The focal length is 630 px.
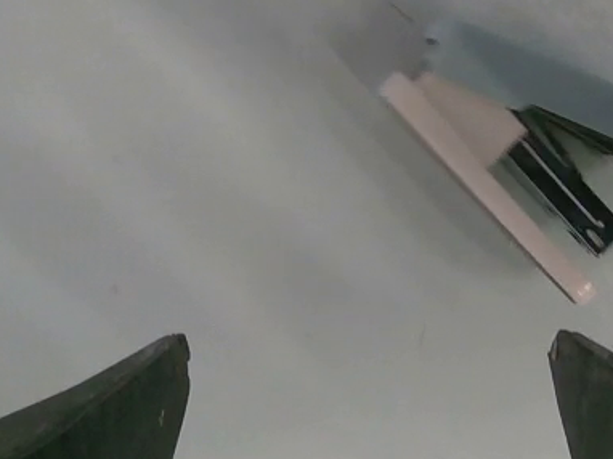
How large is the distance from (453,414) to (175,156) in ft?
0.503

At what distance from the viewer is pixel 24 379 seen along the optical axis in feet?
0.875

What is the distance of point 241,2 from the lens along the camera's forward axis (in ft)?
0.745

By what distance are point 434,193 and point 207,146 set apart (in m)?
0.087

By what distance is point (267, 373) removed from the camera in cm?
25.8

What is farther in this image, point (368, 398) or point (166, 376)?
point (368, 398)

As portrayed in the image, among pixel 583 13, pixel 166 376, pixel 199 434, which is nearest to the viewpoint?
pixel 166 376

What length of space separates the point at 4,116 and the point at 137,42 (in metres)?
0.057

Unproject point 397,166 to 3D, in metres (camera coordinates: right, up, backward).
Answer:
(0.034, 0.024, -0.236)

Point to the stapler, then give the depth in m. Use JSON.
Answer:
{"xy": [498, 178], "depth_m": 0.232}

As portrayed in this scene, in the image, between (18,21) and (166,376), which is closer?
(166,376)

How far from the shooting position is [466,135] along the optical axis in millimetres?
215

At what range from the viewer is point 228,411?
264mm

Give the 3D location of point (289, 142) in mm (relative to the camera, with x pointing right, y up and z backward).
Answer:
(-6, 32, -237)

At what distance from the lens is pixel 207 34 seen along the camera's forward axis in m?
0.230

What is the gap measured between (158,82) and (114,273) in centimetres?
7.6

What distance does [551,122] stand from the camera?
0.704ft

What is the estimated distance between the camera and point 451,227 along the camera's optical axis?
0.784 ft
